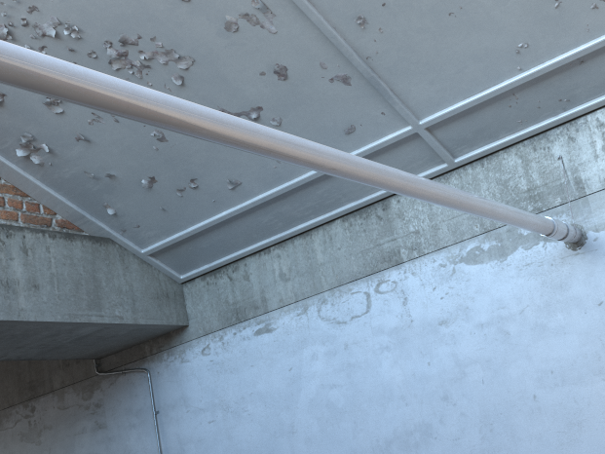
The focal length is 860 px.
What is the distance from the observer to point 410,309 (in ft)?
18.7

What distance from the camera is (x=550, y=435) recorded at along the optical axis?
503 cm

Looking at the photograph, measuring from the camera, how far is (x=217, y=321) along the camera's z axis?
6.69 m

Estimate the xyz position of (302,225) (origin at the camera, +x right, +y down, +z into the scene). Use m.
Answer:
(0.00, -0.01, 6.22)

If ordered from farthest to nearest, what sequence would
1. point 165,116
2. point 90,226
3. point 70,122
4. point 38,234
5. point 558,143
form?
point 90,226 > point 38,234 > point 70,122 > point 558,143 > point 165,116

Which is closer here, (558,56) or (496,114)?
(558,56)

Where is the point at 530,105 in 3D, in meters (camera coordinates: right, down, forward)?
(1.35, -0.72, 5.13)

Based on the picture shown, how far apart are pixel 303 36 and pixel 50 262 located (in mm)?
2459

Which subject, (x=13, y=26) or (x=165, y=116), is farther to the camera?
(x=13, y=26)

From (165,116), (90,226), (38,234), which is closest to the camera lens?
(165,116)

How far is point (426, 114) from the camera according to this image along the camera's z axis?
5.26 m

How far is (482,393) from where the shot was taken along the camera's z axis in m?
5.32

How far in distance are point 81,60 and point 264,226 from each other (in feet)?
6.00

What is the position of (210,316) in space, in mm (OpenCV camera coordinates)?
(-715, 697, 6742)

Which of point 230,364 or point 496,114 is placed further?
point 230,364

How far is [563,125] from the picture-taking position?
521 cm

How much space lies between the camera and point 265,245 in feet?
21.1

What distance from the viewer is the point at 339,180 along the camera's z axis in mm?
5818

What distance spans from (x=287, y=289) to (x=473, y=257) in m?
1.50

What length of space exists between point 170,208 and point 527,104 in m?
2.59

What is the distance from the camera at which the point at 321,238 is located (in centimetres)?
619

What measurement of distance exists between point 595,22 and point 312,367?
2.97m

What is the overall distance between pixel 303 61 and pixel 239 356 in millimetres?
2506
